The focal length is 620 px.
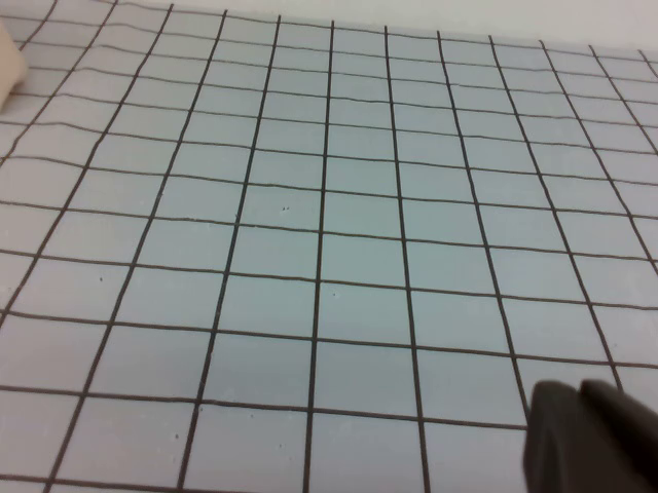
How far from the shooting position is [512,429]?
0.972 feet

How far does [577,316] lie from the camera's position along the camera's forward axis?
356 millimetres

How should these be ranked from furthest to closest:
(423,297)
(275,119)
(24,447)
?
(275,119), (423,297), (24,447)

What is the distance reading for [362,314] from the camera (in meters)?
0.333

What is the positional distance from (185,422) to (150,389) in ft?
0.077

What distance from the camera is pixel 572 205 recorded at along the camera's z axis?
1.417ft

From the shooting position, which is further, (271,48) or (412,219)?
(271,48)

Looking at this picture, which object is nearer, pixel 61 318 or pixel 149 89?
pixel 61 318

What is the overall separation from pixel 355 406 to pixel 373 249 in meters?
0.110

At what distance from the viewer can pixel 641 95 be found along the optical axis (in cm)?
56.8

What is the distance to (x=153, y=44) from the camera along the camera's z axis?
499 mm

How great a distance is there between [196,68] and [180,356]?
0.271 meters

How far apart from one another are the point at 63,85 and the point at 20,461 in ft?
0.927

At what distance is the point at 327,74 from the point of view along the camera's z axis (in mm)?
510

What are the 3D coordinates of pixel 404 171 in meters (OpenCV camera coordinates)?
(0.059, -0.058, 0.432)

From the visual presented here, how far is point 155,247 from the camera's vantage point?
34.5 cm

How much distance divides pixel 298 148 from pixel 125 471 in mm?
249

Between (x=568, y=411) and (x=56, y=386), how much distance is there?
239 millimetres

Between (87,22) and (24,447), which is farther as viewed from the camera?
(87,22)

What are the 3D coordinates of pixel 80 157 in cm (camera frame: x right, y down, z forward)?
(-14.9, -6.0, 38.7)

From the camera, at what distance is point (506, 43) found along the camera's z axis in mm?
603

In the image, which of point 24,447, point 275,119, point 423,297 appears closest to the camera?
point 24,447

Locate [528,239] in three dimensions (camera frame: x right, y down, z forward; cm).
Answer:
(13.4, -0.9, 39.9)
